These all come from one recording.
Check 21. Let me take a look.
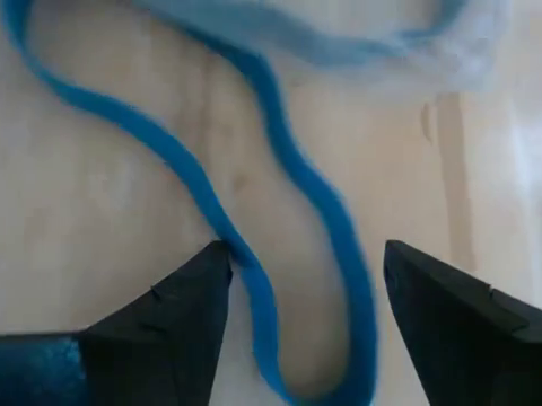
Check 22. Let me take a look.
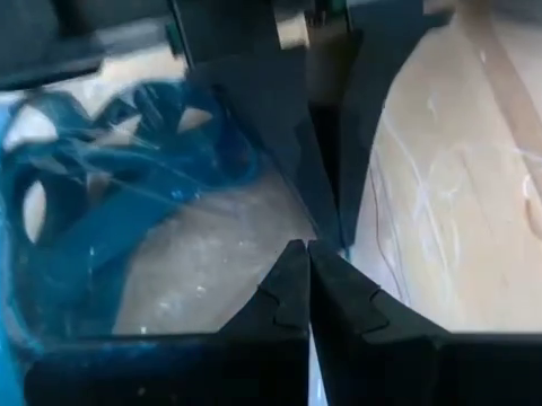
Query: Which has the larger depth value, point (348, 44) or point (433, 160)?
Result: Point (433, 160).
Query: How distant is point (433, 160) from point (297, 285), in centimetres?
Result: 10.3 cm.
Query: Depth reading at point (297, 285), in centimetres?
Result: 7.6 cm.
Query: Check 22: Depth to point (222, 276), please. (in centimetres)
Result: 13.3 cm.
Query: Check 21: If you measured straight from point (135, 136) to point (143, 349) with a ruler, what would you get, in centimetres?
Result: 7.3 cm.
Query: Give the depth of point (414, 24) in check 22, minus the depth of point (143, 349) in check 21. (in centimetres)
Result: 6.4 cm.
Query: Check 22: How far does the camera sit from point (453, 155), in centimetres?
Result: 15.1 cm.
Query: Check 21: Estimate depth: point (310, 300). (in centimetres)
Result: 11.8 cm.
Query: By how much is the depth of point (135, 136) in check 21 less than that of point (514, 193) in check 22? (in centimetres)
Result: 3.7 cm.
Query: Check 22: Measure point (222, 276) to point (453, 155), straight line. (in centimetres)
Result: 10.6 cm.
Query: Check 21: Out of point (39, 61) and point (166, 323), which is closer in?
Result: Point (166, 323).
